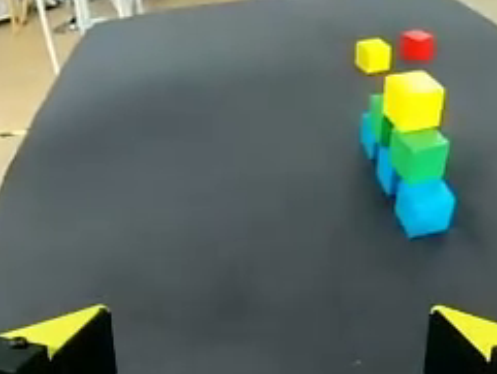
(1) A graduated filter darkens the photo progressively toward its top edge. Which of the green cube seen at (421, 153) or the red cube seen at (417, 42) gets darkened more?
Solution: The red cube
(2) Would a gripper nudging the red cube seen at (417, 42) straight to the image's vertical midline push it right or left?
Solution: Left
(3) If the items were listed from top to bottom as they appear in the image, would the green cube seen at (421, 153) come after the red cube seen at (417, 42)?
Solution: Yes
